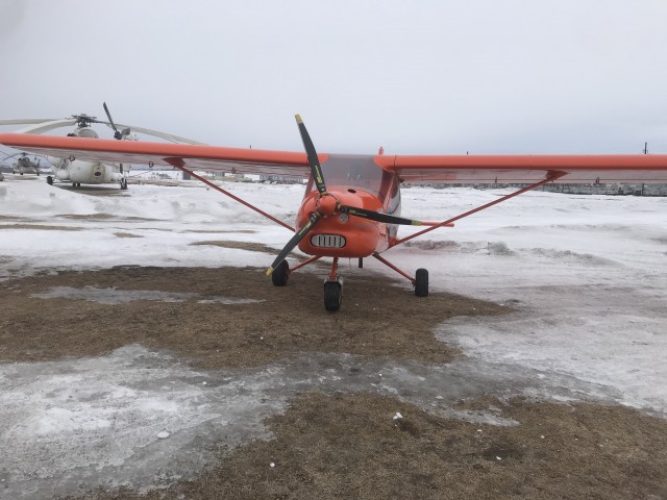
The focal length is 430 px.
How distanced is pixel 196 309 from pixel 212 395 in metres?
2.73

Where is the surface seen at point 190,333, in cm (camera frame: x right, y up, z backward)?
(-172, -101, -514)

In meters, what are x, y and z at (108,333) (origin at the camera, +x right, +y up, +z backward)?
(-2.64, -0.99, -5.03)

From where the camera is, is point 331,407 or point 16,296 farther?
point 16,296

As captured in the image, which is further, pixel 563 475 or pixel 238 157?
pixel 238 157

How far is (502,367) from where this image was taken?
4496 millimetres

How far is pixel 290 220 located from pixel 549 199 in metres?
25.0

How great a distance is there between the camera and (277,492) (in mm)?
2496

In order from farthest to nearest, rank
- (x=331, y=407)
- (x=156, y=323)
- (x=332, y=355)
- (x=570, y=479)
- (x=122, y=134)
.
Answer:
(x=122, y=134), (x=156, y=323), (x=332, y=355), (x=331, y=407), (x=570, y=479)

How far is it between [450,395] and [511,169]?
4626 millimetres

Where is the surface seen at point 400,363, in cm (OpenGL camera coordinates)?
(71, -119, -452)

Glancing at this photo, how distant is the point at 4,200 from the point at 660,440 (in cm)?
2453

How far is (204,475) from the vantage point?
2.61 metres

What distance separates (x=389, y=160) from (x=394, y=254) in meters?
5.18

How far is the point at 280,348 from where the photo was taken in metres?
4.79

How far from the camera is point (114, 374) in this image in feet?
12.9

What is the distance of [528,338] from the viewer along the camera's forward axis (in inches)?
214

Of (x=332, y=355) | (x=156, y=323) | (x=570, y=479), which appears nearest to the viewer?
(x=570, y=479)

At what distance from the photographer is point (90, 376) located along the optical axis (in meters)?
3.87

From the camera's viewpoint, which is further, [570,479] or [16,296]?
[16,296]

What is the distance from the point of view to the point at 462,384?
4.05m

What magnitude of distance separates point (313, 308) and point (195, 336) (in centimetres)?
202

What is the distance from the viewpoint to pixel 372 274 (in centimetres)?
961
